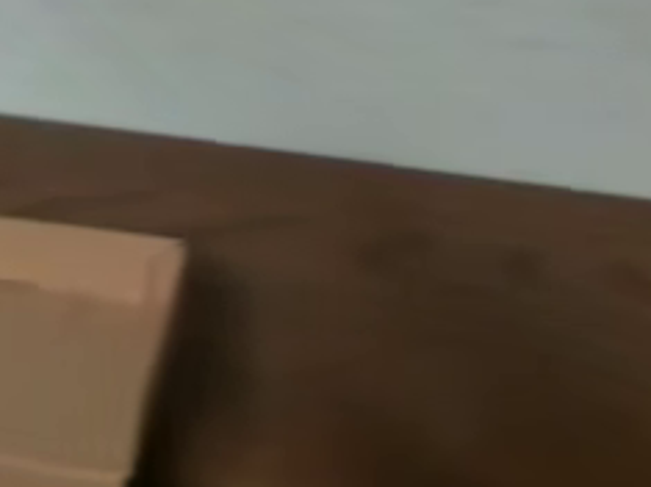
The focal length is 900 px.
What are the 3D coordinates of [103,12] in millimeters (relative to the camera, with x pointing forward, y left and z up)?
(596, 151, 157)

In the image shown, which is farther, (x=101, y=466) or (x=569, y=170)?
(x=569, y=170)

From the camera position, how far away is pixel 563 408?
541 millimetres

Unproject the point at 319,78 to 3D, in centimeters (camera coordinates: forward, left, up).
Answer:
(62.3, 0.6, 11.3)

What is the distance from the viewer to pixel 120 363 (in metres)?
0.437

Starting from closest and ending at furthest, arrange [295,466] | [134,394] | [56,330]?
[134,394], [56,330], [295,466]

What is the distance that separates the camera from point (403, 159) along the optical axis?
668 millimetres

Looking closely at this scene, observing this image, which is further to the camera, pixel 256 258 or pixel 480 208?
pixel 480 208

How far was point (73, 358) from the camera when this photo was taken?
1.424ft

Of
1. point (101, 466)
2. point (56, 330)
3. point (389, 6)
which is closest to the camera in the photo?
point (101, 466)

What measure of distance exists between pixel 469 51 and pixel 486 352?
0.194 metres

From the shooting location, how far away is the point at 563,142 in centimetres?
64.3

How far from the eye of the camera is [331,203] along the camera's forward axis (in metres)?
0.638

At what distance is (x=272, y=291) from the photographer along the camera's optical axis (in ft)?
1.894

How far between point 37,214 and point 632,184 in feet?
1.369

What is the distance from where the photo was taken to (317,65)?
0.614m

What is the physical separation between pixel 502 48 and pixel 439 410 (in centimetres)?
23.5

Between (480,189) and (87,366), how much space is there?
33.7 cm

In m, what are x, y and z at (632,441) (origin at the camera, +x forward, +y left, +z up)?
(0.530, -0.170, -0.111)

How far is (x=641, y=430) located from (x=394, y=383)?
0.459 feet

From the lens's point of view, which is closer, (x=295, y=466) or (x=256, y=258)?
(x=295, y=466)

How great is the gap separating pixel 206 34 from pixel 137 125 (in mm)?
102

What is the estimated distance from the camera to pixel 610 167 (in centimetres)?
65.5
